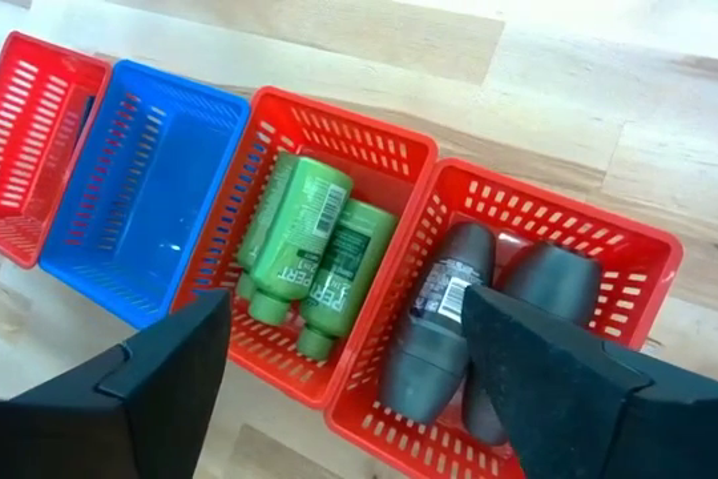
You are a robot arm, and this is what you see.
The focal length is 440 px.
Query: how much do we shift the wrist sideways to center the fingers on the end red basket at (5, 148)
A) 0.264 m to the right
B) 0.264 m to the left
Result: B)
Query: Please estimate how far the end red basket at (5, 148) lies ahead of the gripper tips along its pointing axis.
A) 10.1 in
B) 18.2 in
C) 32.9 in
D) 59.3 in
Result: A)
